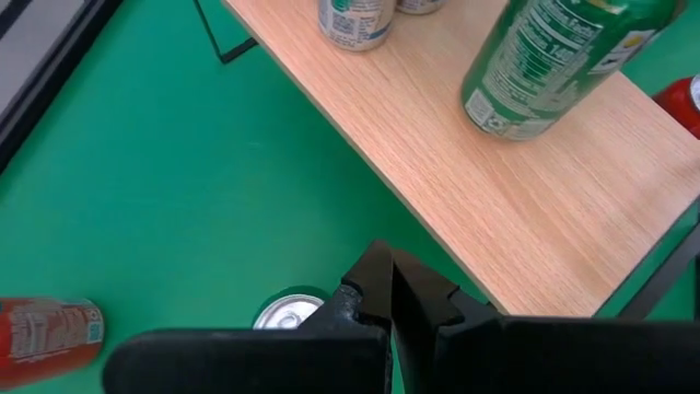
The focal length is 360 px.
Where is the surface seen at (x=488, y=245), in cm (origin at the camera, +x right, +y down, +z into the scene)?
(8.4, 2.8, 21.9)

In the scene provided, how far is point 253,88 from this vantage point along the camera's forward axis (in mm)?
397

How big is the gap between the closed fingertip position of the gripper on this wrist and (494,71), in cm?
14.0

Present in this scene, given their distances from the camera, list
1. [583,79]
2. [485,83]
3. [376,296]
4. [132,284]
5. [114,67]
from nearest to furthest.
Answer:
[376,296] → [583,79] → [485,83] → [132,284] → [114,67]

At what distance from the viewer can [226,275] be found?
340 mm

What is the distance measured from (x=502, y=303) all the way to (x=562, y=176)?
97 mm

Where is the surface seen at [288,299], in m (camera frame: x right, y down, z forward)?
(-0.040, 0.062, 0.221)

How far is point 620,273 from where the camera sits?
8.59 inches

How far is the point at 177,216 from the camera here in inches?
13.84

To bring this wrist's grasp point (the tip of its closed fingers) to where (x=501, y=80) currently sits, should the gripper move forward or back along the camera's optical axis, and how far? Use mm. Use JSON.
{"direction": "forward", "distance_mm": 82}

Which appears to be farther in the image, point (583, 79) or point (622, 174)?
point (622, 174)

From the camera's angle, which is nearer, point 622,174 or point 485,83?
point 485,83

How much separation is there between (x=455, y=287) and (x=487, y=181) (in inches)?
6.81

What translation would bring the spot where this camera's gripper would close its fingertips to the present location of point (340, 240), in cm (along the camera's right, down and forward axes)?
(-2.2, 2.1, 24.8)

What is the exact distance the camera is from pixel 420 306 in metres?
0.069

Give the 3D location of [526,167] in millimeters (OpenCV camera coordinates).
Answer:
(117, -22, 237)

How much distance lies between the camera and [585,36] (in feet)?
0.480

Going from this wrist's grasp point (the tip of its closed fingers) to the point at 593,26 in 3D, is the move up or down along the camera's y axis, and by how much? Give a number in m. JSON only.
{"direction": "up", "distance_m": 0.090}

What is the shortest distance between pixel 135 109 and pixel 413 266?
40.1 cm

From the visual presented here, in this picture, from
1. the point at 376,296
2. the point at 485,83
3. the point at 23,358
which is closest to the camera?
the point at 376,296

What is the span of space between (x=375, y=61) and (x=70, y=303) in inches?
12.27

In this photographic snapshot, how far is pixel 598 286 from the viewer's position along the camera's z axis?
214 mm

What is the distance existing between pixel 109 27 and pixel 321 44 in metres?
0.313

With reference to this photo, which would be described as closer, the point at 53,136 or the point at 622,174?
the point at 622,174

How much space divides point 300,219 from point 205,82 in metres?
0.191

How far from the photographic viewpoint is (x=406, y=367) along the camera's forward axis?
82 millimetres

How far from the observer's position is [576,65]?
159 millimetres
